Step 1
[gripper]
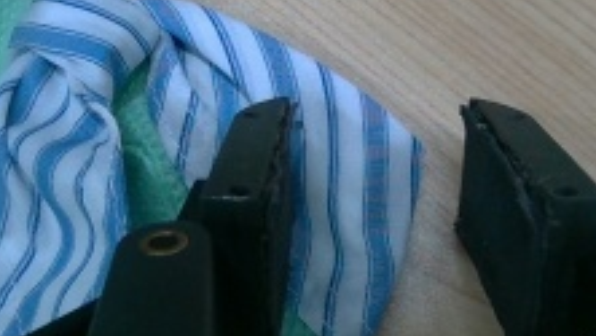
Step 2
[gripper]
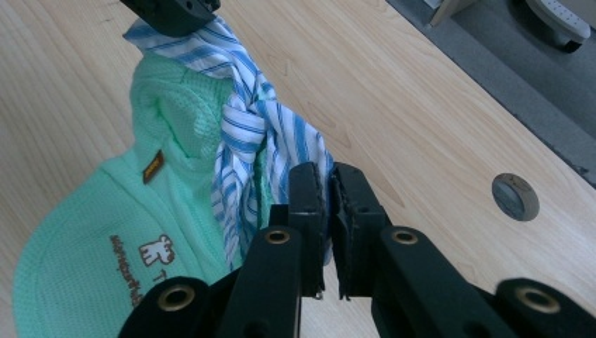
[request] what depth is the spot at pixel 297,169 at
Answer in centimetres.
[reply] ~9.0 cm
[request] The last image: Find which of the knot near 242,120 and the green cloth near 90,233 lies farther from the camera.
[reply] The green cloth
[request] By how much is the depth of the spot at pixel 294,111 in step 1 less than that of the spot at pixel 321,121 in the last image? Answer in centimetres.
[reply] 19.9 cm
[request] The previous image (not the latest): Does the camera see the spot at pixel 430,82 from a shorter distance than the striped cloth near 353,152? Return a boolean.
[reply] False
